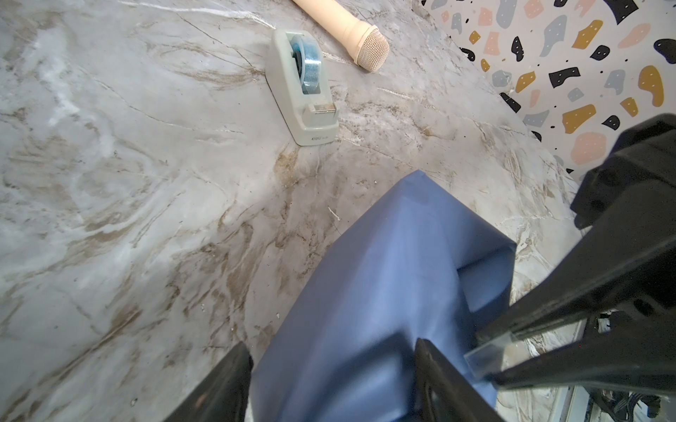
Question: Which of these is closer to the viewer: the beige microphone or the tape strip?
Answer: the tape strip

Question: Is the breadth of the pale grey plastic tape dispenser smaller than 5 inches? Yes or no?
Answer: yes

